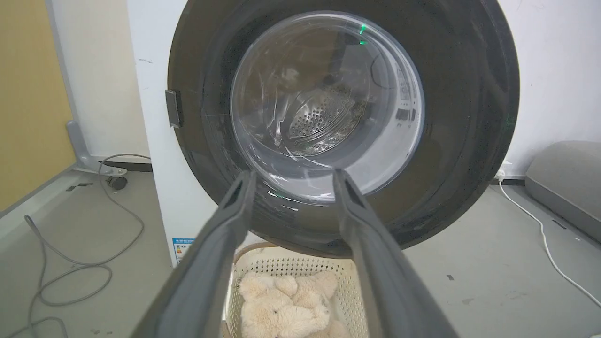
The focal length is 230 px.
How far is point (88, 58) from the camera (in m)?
0.792
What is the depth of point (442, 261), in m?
0.772
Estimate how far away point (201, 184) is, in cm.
44.9
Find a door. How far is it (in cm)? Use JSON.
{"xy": [470, 117], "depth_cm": 31.8}
